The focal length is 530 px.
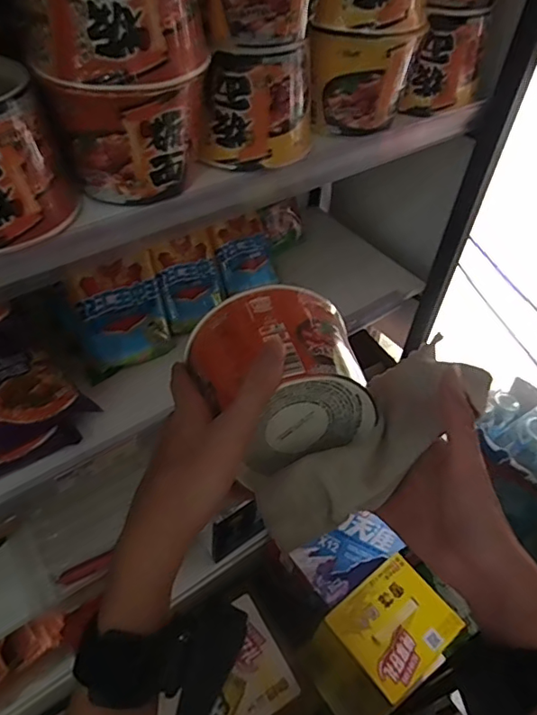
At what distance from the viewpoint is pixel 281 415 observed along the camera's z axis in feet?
1.266

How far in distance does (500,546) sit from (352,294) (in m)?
0.670

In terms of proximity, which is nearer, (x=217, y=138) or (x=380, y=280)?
(x=217, y=138)

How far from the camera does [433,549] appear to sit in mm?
367

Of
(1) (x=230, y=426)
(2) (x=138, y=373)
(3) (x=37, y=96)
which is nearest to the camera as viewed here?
(1) (x=230, y=426)

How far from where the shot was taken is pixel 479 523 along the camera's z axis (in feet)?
1.111

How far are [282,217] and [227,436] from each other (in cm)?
65.6

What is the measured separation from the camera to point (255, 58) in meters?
0.478

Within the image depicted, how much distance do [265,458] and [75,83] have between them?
1.049 feet

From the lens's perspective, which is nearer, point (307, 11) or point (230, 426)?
point (230, 426)

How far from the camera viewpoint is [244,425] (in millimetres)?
329

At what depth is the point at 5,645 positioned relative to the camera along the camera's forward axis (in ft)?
2.732

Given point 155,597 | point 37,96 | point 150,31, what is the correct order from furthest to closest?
point 37,96, point 150,31, point 155,597

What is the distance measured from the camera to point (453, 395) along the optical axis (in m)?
0.340

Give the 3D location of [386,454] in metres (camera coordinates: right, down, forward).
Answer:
(0.084, 0.068, 0.372)

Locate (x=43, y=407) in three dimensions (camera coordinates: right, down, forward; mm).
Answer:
(-260, 58, 611)

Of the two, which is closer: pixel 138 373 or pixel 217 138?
pixel 217 138

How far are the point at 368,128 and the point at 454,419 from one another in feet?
1.291

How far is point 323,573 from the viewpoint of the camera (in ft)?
3.600

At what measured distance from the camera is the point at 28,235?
0.435 meters

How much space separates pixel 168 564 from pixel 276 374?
5.23 inches

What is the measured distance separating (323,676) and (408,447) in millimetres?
962

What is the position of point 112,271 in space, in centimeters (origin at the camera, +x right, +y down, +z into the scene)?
(-19.9, -11.0, 67.3)
